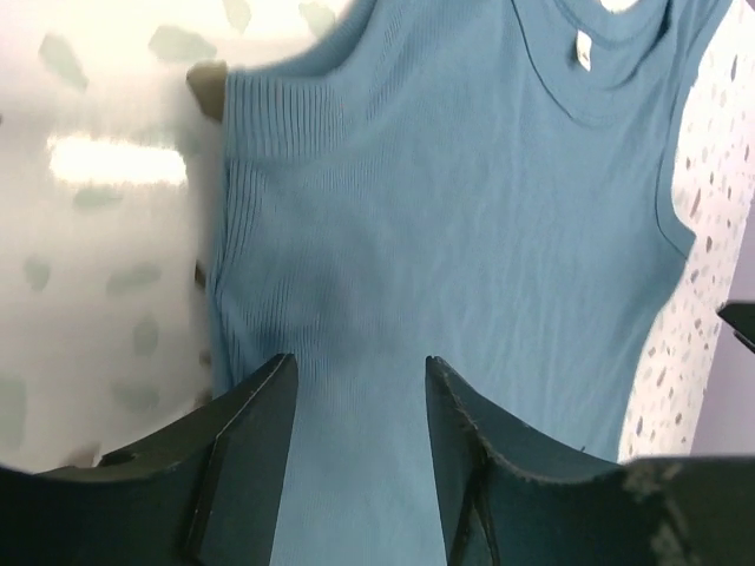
Were the small white tag located at (583, 40) moved across to the gripper's other side, would it appear left of the gripper in the image?
yes
Suppose a grasp at the current spot misses the small white tag located at (583, 40). Seen from the camera, which side of the small white tag located at (583, 40) did the empty grasp land on, right or left?
left
